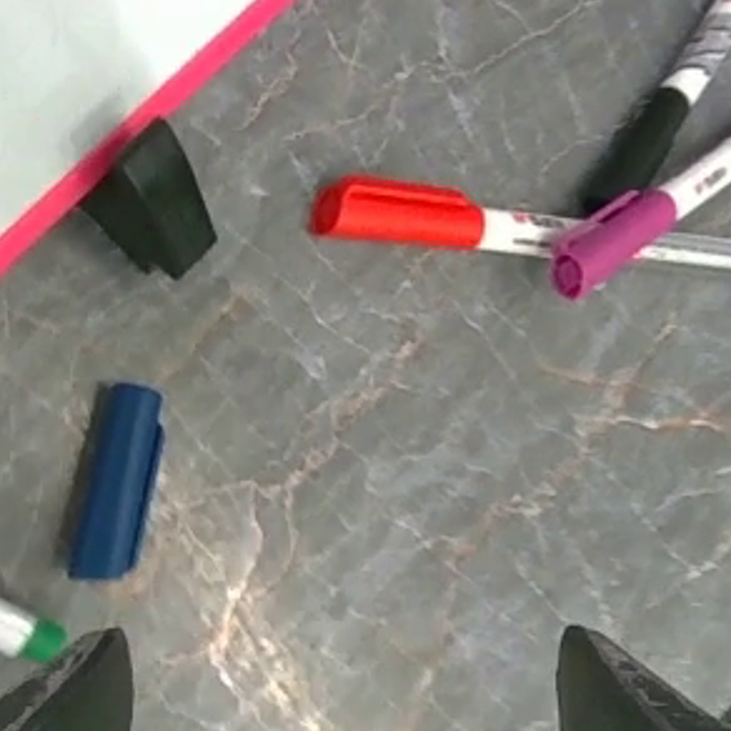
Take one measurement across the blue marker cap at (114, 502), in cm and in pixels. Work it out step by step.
Real span ~ 4.0 cm
Edges: (100, 578), (138, 387)
Apparent span = sqrt((138 - 100)**2 + (578 - 387)**2) = 195 px
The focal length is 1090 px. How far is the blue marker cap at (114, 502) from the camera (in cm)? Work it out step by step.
Depth = focal length * real span / apparent span = 1090 * 4.0 / 195 = 22.4 cm
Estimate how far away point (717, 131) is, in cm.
30.8
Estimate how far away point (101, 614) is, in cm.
23.1
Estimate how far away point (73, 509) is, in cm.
22.8
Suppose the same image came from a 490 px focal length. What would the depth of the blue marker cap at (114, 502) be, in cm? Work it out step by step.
Depth = focal length * real span / apparent span = 490 * 4.0 / 195 = 10.1 cm
